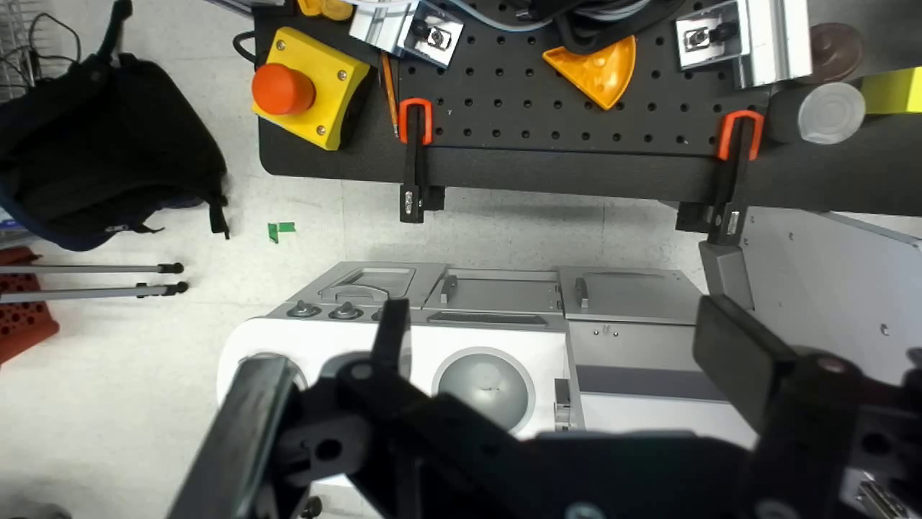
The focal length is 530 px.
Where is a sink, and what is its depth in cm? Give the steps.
Location: (483, 392)
Edges: (446, 359), (534, 406)
Span in the image = √((534 - 446)² + (406 - 359)²) = 100 px
Real span ≈ 15.8 cm
Distance from the camera = focal length × real span / span in the image = 530 × 15.8 / 100 = 83.7 cm
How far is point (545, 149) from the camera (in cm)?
47.4
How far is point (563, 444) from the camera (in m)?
0.10
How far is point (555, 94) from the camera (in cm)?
46.0
